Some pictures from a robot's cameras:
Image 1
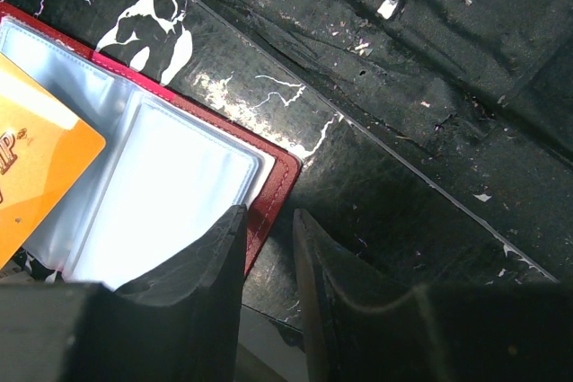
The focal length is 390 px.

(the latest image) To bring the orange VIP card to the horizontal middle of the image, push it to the right.
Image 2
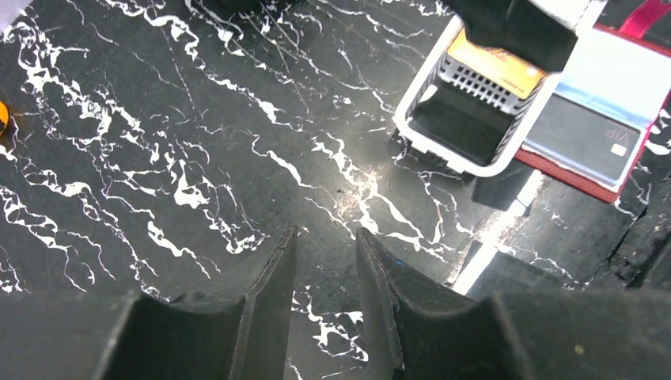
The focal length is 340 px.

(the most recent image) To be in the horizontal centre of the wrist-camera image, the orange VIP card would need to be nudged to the left.
